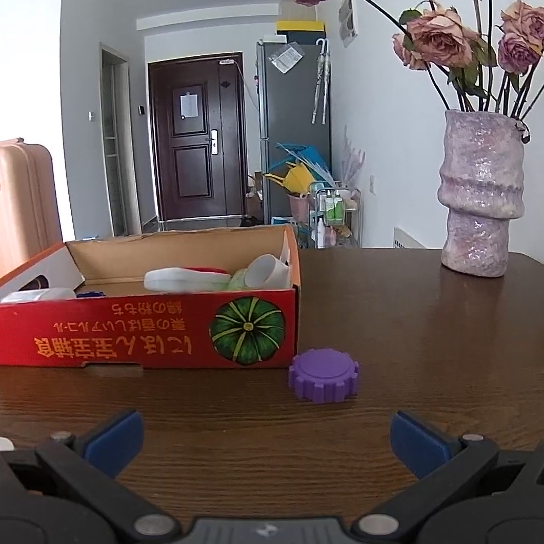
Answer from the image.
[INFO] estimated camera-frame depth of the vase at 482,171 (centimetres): 42.8
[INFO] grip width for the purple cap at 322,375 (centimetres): 5.2
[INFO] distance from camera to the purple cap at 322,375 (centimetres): 27.5
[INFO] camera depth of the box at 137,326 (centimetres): 29.4
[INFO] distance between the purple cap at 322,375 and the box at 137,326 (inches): 5.9
